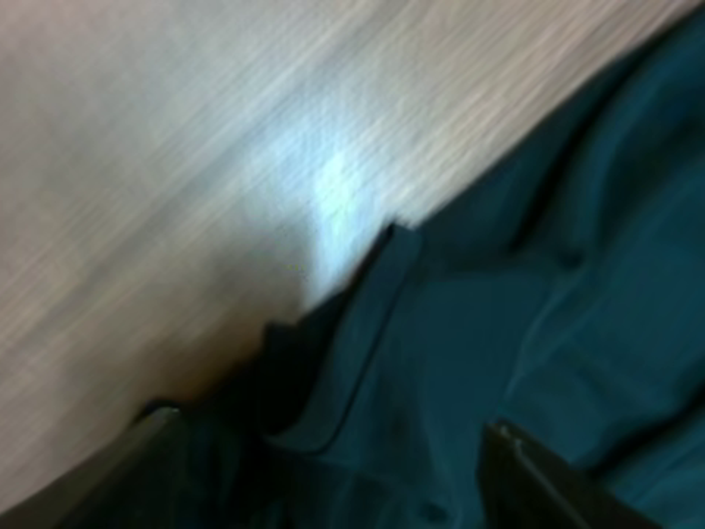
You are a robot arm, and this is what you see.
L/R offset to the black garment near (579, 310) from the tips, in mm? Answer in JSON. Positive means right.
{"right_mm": 115}
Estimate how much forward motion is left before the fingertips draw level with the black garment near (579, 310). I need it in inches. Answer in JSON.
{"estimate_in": 4.7}
